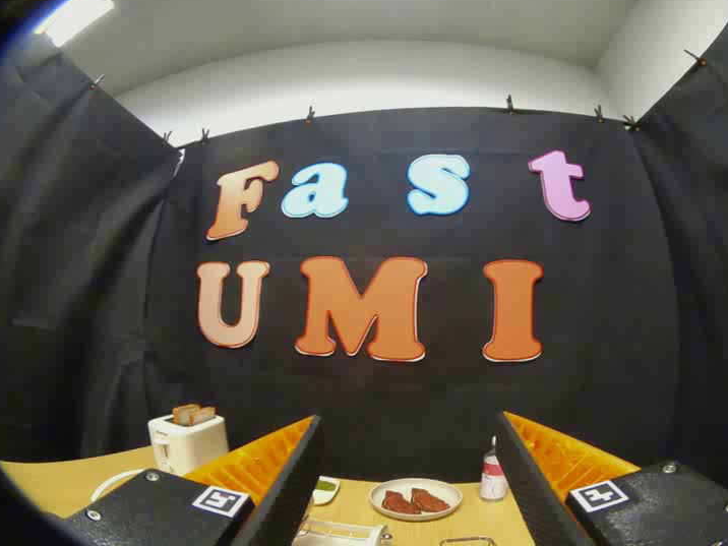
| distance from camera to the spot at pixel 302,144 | 1100 mm |
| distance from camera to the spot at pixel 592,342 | 693 mm |
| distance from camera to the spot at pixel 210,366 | 906 mm |
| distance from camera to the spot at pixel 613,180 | 823 mm |
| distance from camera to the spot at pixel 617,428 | 593 mm |
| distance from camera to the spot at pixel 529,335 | 742 mm |
